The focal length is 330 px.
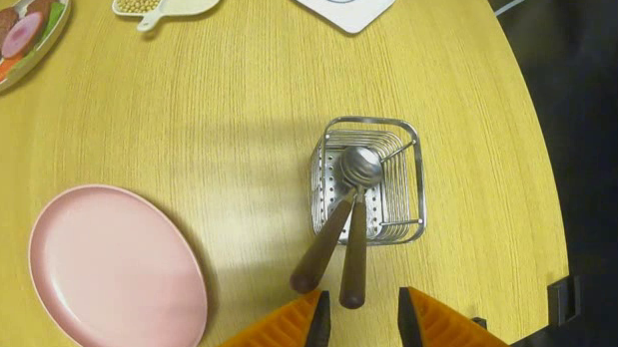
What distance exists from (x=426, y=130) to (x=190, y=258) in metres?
0.29

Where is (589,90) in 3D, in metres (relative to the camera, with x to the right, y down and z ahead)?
(0.581, -0.206, 0.482)

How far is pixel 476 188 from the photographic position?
13.62 inches

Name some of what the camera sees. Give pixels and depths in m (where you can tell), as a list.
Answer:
- tabletop [242, 85]: 0.338 m
- square wire cutlery holder [370, 179]
- wooden-handled metal spoon [333, 218]
- bare round pink plate [117, 274]: 0.263 m

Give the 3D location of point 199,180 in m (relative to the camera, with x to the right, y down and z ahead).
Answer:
(-0.107, 0.008, 0.306)

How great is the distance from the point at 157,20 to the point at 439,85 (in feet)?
1.20

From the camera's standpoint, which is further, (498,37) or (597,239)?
(597,239)

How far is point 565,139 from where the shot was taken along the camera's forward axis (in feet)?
1.95

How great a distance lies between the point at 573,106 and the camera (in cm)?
53.8

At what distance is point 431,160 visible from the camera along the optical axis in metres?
0.35

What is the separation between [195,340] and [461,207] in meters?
0.32

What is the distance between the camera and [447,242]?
1.061ft

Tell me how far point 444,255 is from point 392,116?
0.615 ft

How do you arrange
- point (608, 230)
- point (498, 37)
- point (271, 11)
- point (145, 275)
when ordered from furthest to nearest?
point (608, 230), point (498, 37), point (271, 11), point (145, 275)

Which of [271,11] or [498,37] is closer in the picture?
[271,11]

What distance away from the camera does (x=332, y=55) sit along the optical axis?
1.194ft

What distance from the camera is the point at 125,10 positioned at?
0.33 m

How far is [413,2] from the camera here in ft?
1.35
